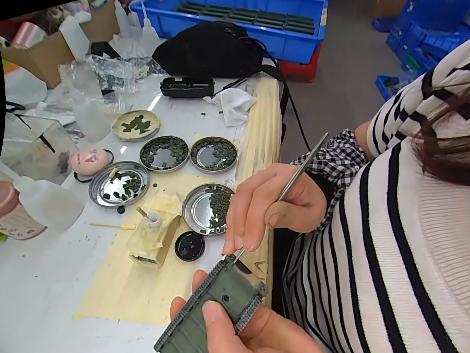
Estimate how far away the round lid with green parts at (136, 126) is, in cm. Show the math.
Endpoints: (114, 133), (159, 118)
True size ≈ 8.8 cm
Size in pixels = sqrt((159 - 114)^2 + (133 - 118)^2) = 47 px
Focal length ≈ 200 px
Distance = focal length * true size / size in pixels = 200 * 8.8 / 47 = 37.4 cm
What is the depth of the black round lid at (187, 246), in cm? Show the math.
Endpoints: (189, 230), (189, 261)
True size ≈ 3.9 cm
Size in pixels = 261 - 230 = 31 px
Distance = focal length * true size / size in pixels = 200 * 3.9 / 31 = 25.2 cm
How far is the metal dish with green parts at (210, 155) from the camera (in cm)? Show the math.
Endpoints: (189, 155), (237, 155)
True size ≈ 8.2 cm
Size in pixels = 237 - 189 = 48 px
Distance = focal length * true size / size in pixels = 200 * 8.2 / 48 = 34.2 cm
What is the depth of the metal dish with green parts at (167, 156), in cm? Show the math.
Endpoints: (139, 154), (189, 154)
True size ≈ 8.3 cm
Size in pixels = 189 - 139 = 50 px
Distance = focal length * true size / size in pixels = 200 * 8.3 / 50 = 33.2 cm
